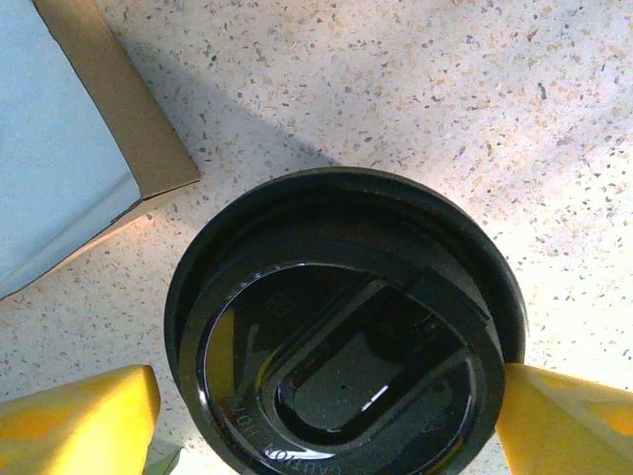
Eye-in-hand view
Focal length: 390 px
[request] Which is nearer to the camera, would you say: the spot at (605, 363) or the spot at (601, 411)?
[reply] the spot at (601, 411)
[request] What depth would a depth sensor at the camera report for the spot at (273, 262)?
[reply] around 2.9 inches
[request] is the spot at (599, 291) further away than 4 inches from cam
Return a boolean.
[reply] true
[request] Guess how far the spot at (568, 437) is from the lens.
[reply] around 2.6 inches
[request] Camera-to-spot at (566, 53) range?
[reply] around 6.6 inches
